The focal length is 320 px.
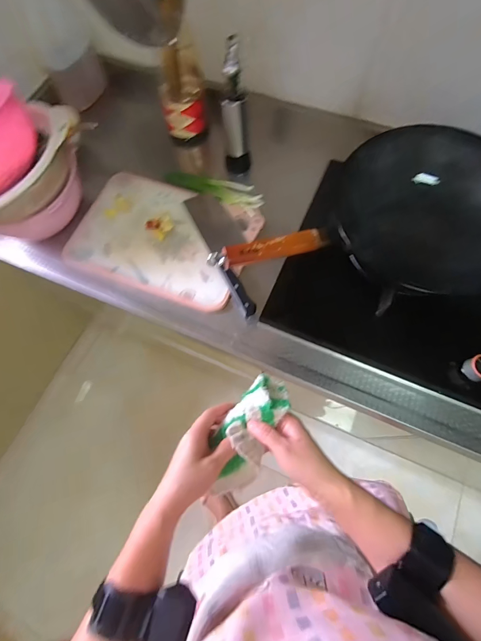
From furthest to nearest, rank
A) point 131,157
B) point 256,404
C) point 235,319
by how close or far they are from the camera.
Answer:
point 131,157 → point 235,319 → point 256,404

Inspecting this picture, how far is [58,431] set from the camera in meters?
1.273

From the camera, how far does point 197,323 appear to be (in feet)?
2.029

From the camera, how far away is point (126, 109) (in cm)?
92.8

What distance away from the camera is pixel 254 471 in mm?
371

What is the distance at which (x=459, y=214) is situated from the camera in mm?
542

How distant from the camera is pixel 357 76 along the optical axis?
0.650 m

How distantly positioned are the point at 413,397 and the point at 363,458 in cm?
77.6

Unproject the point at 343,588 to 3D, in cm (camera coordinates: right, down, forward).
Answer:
(10.0, 26.0, 31.3)

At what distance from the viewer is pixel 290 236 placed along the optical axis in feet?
1.599

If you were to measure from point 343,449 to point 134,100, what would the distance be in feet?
4.446

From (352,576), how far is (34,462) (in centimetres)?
129.9

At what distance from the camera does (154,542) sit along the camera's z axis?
0.313 meters

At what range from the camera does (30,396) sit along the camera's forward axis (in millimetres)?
1653

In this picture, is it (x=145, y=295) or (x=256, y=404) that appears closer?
(x=256, y=404)

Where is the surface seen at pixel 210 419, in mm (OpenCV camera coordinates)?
(-36, 122, 396)

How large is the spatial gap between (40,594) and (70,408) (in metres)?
0.615

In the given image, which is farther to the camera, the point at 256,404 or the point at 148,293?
the point at 148,293

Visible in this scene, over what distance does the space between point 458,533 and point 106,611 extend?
4.152 feet

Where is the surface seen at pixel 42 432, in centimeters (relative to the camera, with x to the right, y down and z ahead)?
(-78.0, 44.3, 127.0)

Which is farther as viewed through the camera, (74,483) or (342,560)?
(74,483)

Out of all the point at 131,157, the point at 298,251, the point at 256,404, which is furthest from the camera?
the point at 131,157

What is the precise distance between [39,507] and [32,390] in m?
0.669
